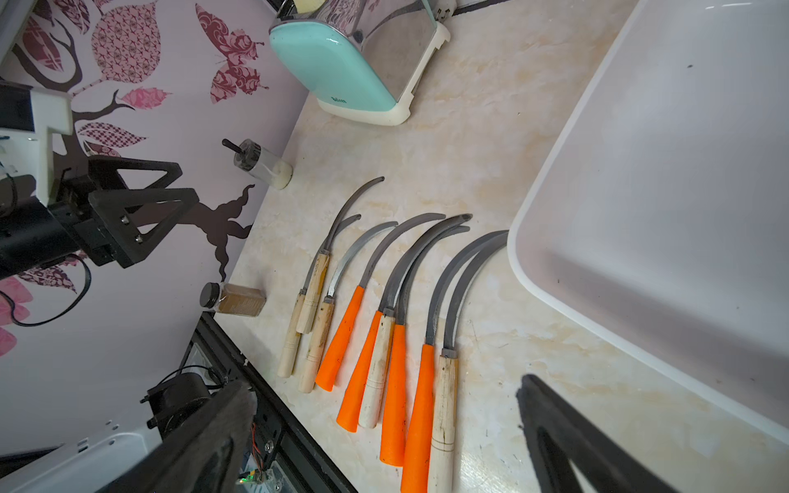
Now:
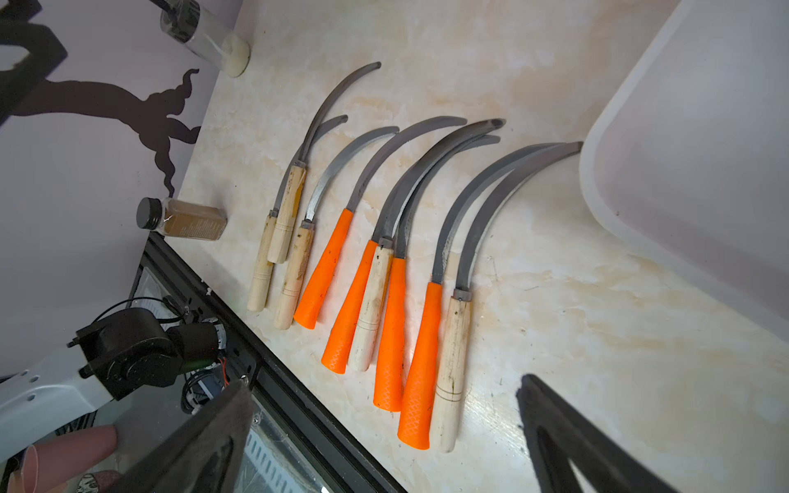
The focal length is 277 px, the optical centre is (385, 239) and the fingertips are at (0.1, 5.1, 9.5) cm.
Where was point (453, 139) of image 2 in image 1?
[436, 229]
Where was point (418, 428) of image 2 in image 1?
[417, 481]
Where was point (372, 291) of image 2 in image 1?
[378, 353]
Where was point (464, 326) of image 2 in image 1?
[450, 381]
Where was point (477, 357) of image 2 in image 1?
[466, 411]
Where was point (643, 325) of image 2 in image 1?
[592, 373]
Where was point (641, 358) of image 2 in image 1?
[595, 402]
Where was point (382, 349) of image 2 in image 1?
[387, 406]
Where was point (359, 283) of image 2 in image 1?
[368, 347]
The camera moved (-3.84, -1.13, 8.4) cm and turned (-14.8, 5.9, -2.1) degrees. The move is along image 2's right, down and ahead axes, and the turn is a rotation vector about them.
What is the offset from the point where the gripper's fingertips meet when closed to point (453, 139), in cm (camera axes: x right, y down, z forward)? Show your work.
Match in image 1: (436, 229)
Lens distortion: small
Without the rotation = (436, 229) rotated by (14.8, -5.9, 2.1) degrees = (410, 157)
Shift in x = 410 − 453 = -43 px
Pixels from centre = 410 − 385 = 25 px
Depth = (focal length × move right − pixels from centre × move ahead) / shift = (277 × (-3.84) − 25 × 8.4) / (-43) = (-1063.68 − 210) / (-43) = -1273.68 / (-43) = 29.6 cm
Right of the camera ≈ 7.2 cm
Down from the camera ≈ -9.9 cm
From the fingertips = (right, down, depth) − fingertips = (7.2, -9.9, 29.6) − (0.1, 5.1, 9.5) = (7.1, -15.0, 20.1) cm
Would the fingertips close on that exact spot? no
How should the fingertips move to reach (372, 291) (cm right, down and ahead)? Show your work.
Match in image 1: (378, 353)
Lens distortion: small
Without the rotation = (378, 353) rotated by (14.8, -5.9, 2.1) degrees = (348, 276)
Shift in x = 348 − 372 = -24 px
Pixels from centre = 348 − 385 = -37 px
Depth = (focal length × move right − pixels from centre × move ahead) / shift = (277 × (-3.84) − (-37) × 8.4) / (-24) = (-1063.68 − (-310.8)) / (-24) = -752.88 / (-24) = 31.4 cm
Right of the camera ≈ -1.6 cm
Down from the camera ≈ 5.5 cm
From the fingertips = (right, down, depth) − fingertips = (-1.6, 5.5, 31.4) − (0.1, 5.1, 9.5) = (-1.7, 0.4, 21.9) cm
Would the fingertips close on that exact spot? no
